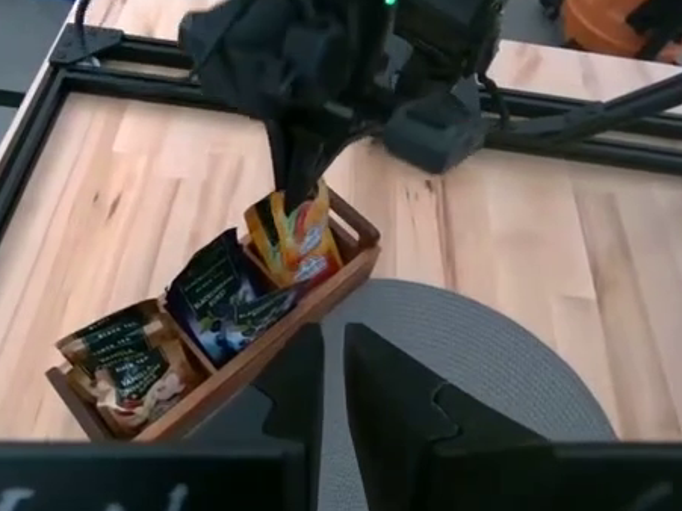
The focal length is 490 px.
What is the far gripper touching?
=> The far gripper is touching a yellow-orange packet.
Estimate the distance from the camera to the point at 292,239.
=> 0.355 m
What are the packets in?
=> The packets are in a wooden box with compartments.
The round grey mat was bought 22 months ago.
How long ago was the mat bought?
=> The mat was bought 22 months ago.
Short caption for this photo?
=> Robot arm sorting tea packets
